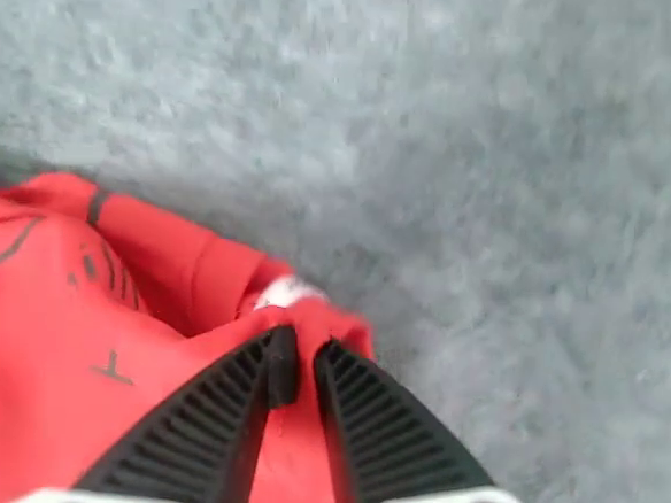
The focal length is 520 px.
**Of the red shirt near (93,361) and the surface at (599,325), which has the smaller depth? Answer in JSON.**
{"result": "red shirt near (93,361)"}

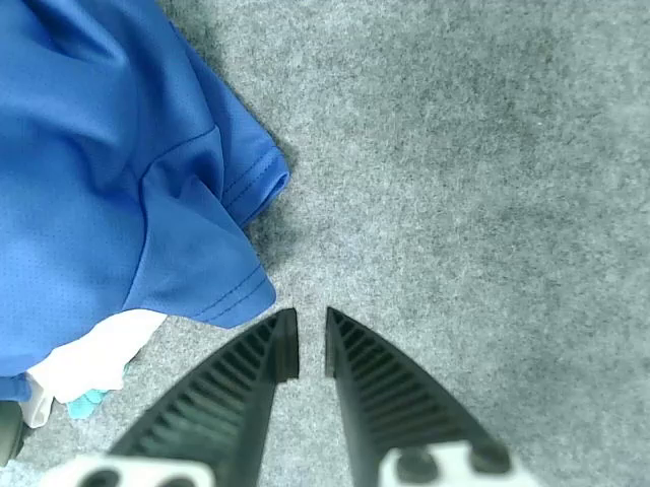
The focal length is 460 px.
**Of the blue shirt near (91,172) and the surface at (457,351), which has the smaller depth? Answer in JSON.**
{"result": "blue shirt near (91,172)"}

